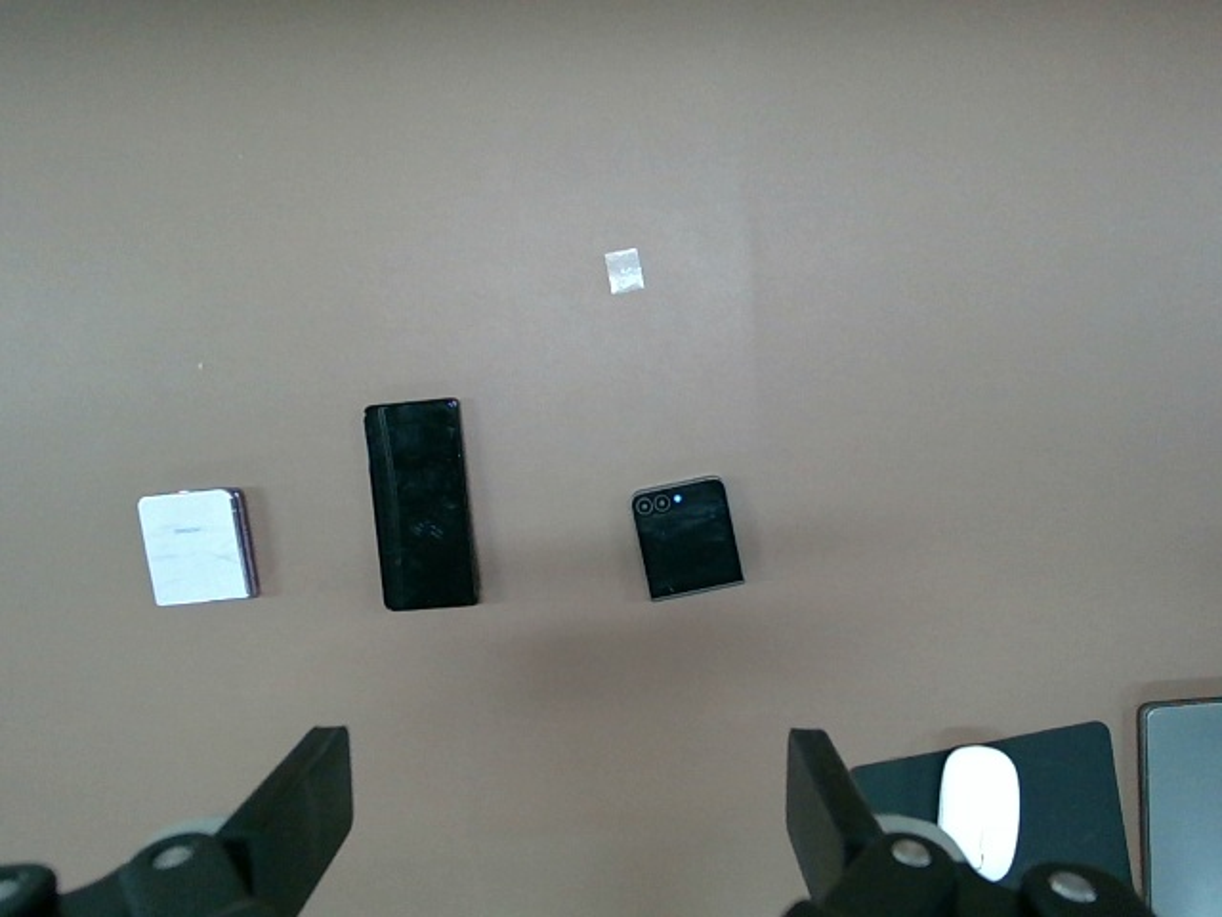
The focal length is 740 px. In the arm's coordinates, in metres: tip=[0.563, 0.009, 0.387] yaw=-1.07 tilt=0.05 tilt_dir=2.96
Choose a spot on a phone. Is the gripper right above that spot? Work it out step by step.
Phone: at (413, 438)
Going straight down, the gripper lands at: (621, 482)
Error right in the image ≈ -0.153 m
Error up in the image ≈ 0.036 m
Image right, in the arm's axes = (cos(yaw), sin(yaw)) = (cos(-1.07), sin(-1.07)) = (0.480, -0.877)
Image up, in the arm's axes = (-sin(yaw), cos(yaw)) = (0.877, 0.480)
Move = error right × image right + error up × image up = -0.153 × (0.480, -0.877) + 0.036 × (0.877, 0.480) = (-0.042, 0.151) m
New position = tip + move = (0.563, 0.009) + (-0.042, 0.151) = (0.521, 0.160) m
Length of the move = √((-0.042)² + 0.151²) = 0.157 m
Lined up (within 0.02 m)? 0.157 ≥ 0.02, so no
